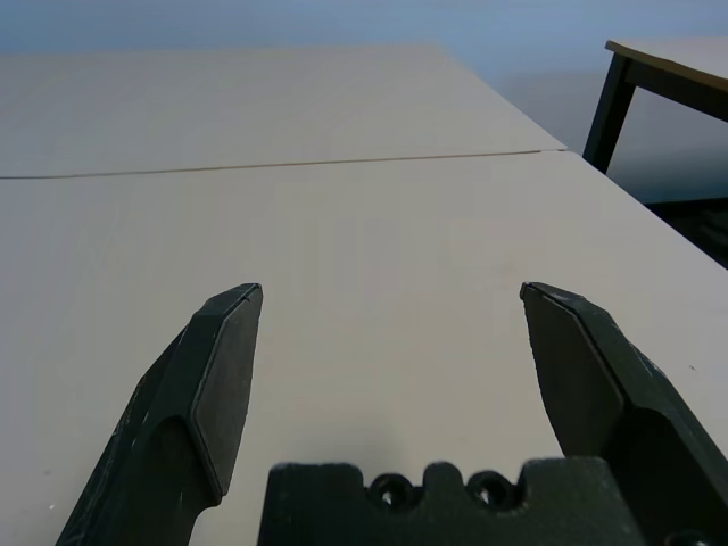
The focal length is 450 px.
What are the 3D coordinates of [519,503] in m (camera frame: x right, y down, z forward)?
(0.022, 0.031, 0.059)

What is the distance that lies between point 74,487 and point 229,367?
0.140 metres

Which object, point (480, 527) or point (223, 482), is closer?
point (480, 527)

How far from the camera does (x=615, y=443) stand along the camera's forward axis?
0.081m

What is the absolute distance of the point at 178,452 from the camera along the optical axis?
0.077 meters

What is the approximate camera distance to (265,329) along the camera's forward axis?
25.9 centimetres

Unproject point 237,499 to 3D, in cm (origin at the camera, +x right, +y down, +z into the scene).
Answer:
(-4.8, 9.2, 17.8)

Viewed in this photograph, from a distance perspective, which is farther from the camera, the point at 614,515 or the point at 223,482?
the point at 223,482

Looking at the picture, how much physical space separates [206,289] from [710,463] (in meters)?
0.268

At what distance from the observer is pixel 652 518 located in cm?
7.6

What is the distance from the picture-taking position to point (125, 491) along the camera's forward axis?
6.3cm

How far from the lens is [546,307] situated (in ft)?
0.366

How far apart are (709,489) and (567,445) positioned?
0.114 ft

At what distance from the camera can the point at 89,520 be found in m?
0.060

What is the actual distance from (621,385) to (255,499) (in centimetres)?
15.0

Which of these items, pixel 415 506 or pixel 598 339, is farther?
pixel 598 339

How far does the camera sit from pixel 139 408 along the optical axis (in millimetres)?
77

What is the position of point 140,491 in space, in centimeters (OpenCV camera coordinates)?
(-3.2, 3.3, 6.6)

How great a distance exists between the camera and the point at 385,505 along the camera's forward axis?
0.060 m
